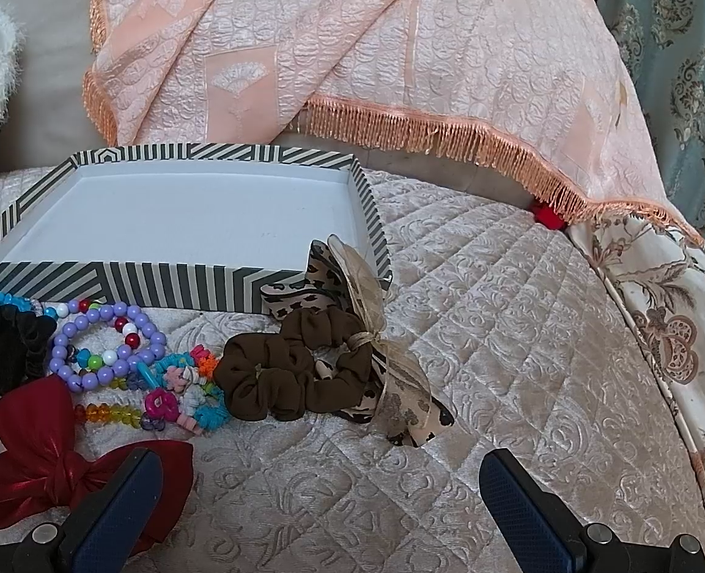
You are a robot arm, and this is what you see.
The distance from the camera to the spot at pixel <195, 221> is 30.6 cm.
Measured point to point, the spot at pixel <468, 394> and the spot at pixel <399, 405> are 6.5 cm apart.
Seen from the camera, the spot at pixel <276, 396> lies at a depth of 15.3 cm.
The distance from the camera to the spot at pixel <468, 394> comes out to 21.3 cm.
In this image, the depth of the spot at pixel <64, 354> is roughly 16.0 cm.
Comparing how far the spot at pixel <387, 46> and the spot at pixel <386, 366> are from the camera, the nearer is the spot at pixel <386, 366>.
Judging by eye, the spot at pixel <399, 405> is 16.9 cm from the camera.
